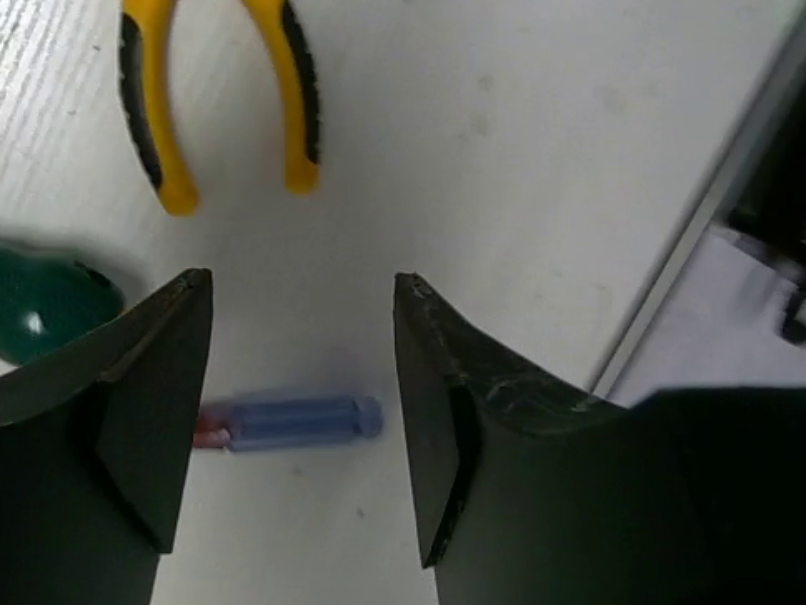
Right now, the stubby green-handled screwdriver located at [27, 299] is 8.1 centimeters from the gripper tips.
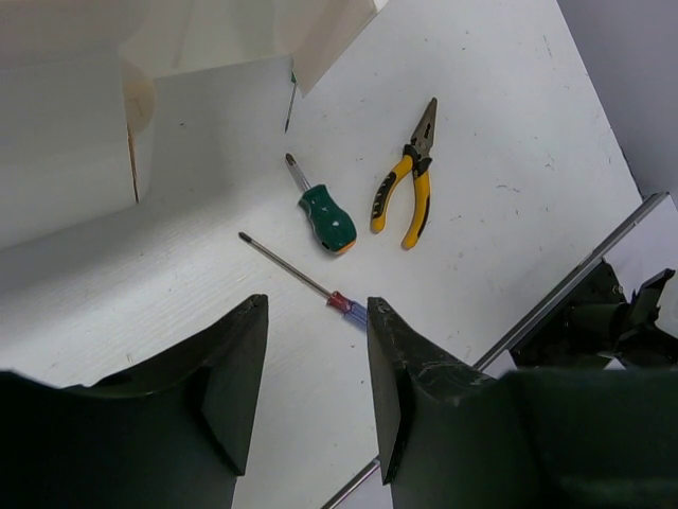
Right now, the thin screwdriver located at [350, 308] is 23.0 centimeters from the gripper tips.
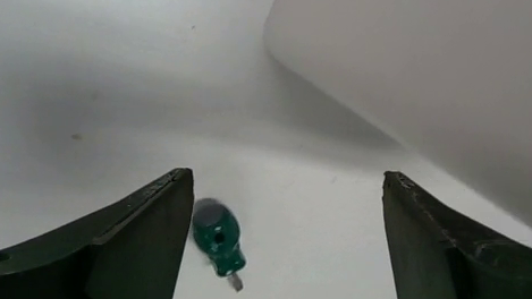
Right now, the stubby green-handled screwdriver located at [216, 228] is 18.2 centimeters from the gripper tips.
